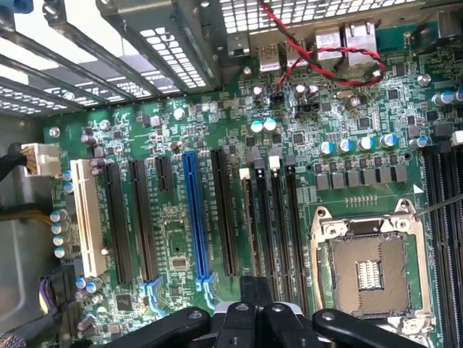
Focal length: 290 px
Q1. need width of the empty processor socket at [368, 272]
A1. roughly 47 mm

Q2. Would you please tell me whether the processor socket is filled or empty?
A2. It is empty

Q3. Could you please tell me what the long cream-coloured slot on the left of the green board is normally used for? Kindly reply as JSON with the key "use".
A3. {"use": "holding an expansion card"}

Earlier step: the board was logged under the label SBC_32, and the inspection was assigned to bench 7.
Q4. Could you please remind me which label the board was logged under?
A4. SBC_32

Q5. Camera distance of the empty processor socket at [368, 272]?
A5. roughly 199 mm

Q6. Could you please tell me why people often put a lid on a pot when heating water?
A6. A lid keeps the heat in, so the water boils sooner.

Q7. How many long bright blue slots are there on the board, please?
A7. Just one

